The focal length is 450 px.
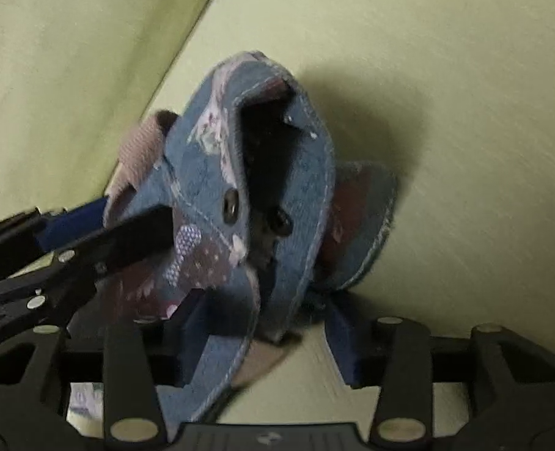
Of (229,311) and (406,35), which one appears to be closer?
(229,311)

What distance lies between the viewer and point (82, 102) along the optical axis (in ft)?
1.49

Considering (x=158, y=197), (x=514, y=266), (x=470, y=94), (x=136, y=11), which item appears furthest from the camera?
(x=136, y=11)

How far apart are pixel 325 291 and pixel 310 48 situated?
0.456ft

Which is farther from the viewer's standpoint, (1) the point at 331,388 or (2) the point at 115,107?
(2) the point at 115,107

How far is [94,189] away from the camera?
20.78 inches

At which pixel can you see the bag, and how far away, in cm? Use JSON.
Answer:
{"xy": [310, 176], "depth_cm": 12.1}

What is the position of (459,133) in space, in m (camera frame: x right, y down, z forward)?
(0.058, -0.029, 0.135)

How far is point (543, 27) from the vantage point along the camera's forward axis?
0.12 metres

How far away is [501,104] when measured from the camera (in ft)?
0.41

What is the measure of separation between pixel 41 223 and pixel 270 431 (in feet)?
0.63

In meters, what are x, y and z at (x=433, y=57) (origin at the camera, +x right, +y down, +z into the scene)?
(0.058, -0.061, 0.152)

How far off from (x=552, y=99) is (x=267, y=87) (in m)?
0.08

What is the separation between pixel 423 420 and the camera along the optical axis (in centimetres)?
6.2

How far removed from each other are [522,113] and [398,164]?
0.05 m

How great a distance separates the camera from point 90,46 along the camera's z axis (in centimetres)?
41.8

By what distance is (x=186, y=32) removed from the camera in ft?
1.46

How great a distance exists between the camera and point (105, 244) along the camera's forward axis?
0.541 ft
